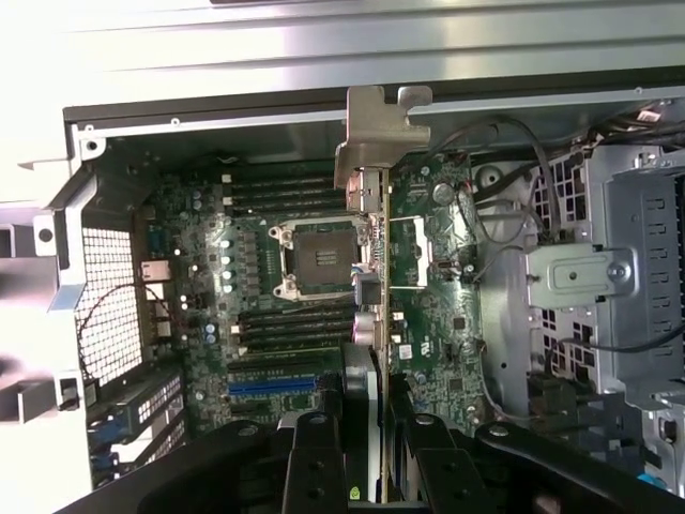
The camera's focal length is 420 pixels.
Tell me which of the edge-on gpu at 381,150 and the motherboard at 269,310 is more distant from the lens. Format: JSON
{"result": "motherboard"}
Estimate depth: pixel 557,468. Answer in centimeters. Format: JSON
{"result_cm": 8}
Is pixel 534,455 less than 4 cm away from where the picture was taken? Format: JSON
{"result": false}
